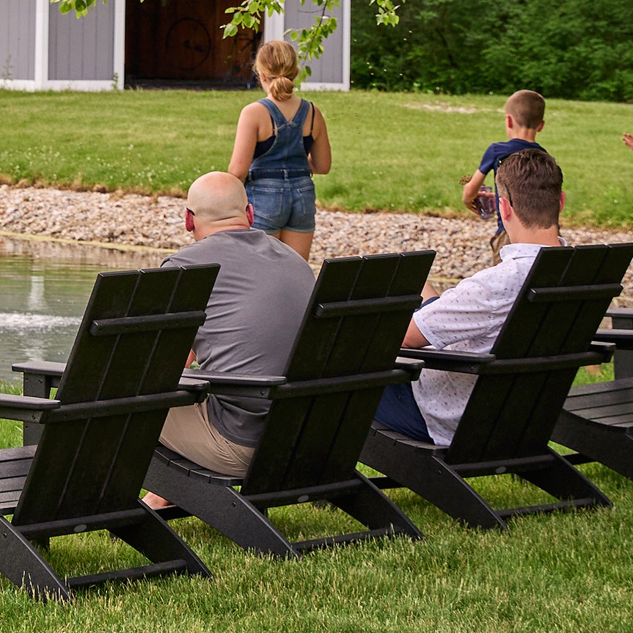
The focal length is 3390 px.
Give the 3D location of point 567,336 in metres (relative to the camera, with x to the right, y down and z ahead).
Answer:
(0.96, 0.08, 12.85)

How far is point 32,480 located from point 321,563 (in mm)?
1216

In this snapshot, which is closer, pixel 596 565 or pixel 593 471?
pixel 596 565

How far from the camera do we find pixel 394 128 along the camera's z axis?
162 feet

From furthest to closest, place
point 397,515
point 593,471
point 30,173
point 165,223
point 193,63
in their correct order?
point 193,63 → point 30,173 → point 165,223 → point 593,471 → point 397,515

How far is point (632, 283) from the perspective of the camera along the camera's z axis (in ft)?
95.2

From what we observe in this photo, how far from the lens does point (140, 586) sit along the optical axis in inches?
416

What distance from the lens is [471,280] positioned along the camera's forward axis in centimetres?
1292

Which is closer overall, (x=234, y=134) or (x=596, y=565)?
(x=596, y=565)

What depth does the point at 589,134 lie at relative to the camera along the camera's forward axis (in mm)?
50301

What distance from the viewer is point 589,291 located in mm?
12652

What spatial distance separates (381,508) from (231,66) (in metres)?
54.7

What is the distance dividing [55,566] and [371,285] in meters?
1.44

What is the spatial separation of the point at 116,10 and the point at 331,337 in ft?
151

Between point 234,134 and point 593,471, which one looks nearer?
point 593,471

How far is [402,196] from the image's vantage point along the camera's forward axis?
37906mm

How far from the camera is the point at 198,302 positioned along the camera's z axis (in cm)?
1087

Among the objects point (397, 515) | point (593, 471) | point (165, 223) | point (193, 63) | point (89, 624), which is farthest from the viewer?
point (193, 63)

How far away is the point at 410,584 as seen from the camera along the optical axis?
10.7 metres

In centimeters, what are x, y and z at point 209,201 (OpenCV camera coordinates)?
(-39, -42, 1231)

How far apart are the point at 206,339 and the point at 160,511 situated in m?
0.64

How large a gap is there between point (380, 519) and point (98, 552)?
1.08 m

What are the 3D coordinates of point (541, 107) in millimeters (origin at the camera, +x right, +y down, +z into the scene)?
(1183, -1096, 17760)
